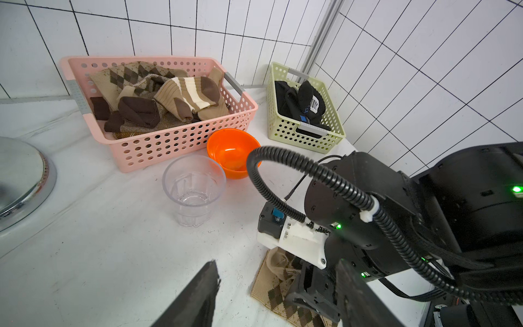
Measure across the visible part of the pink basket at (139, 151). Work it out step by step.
Actual size ≈ 29.8 cm
Opposite edges: (84, 118), (227, 72)
Apparent size = √((227 − 84)² + (118 − 72)²) = 150 px
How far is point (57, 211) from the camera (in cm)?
25.0
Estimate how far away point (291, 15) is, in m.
0.576
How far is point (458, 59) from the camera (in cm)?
45.6
